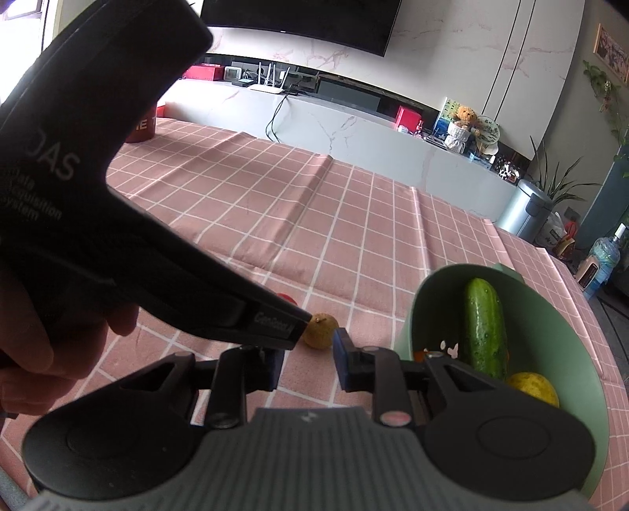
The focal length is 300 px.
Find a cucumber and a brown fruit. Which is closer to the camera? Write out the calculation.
Cucumber: at (483, 346), depth ≈ 16.1 cm
Brown fruit: at (317, 334), depth ≈ 19.7 cm
Compare the depths: 16.1 < 19.7
Answer: cucumber
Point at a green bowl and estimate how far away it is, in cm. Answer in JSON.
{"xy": [545, 344], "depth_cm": 18.8}
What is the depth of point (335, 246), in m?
0.309
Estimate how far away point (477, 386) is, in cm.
6.7
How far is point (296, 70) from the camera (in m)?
1.546
